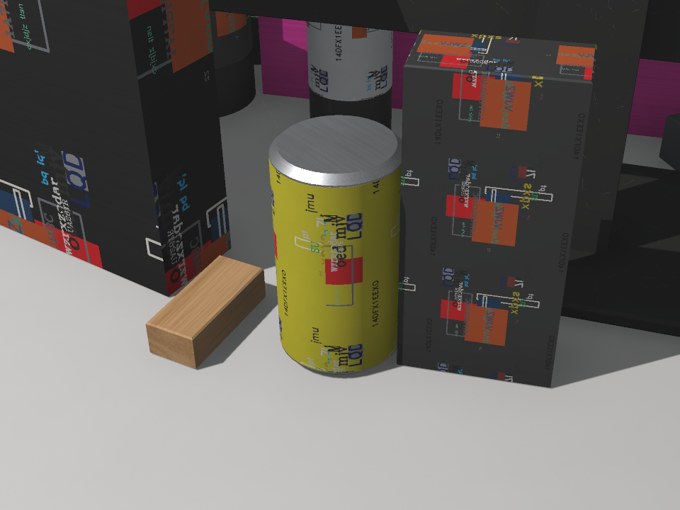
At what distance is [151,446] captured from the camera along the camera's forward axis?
49.3 cm

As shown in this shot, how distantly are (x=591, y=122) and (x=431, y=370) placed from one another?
0.16m

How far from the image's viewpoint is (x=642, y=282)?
579 mm

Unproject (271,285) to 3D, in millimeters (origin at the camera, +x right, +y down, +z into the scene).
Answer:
(-40, 18, 598)

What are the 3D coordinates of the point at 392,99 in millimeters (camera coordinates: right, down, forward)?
(40, -119, 779)

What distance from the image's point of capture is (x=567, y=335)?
0.56 meters

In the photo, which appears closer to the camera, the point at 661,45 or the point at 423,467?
the point at 423,467

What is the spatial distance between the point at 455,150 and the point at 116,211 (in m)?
0.22

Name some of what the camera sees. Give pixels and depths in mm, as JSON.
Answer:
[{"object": "can", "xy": [337, 241], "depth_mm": 480}]

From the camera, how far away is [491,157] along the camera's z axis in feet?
1.49

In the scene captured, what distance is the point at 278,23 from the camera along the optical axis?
769mm

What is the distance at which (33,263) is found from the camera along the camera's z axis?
0.62 metres

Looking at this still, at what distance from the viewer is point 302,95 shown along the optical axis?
79.9 centimetres

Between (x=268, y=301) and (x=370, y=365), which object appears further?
(x=268, y=301)

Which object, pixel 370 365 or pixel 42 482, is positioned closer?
pixel 42 482

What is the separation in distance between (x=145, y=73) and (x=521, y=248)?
207mm

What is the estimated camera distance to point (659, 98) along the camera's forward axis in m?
0.72

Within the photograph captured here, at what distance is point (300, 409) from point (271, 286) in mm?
106
